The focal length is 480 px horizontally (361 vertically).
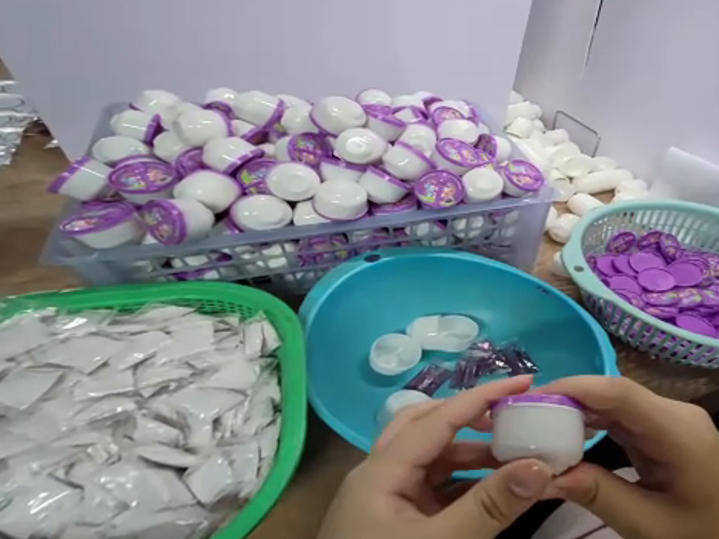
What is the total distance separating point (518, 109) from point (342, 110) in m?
0.515

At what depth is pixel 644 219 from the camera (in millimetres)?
644

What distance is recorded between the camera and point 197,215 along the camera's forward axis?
1.339ft

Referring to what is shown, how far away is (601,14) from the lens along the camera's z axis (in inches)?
24.97

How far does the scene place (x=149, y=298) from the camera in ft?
1.494

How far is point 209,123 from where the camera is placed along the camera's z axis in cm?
45.4

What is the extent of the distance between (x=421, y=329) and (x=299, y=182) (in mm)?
204

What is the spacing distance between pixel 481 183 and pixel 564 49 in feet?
1.676

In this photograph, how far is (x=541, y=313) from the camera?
442 millimetres

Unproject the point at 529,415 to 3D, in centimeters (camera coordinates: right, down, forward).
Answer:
(7.2, 8.4, 20.2)

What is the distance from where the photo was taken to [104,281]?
17.83 inches

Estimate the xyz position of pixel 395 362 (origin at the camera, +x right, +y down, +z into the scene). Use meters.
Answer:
(0.036, 0.113, 0.461)

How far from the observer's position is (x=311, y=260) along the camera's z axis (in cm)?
49.2

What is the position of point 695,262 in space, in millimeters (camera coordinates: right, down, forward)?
(415, -8, 517)

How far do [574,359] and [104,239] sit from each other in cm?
39.4

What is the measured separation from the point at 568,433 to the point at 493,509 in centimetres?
4.6

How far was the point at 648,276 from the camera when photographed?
52.3cm

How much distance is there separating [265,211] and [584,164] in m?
0.514
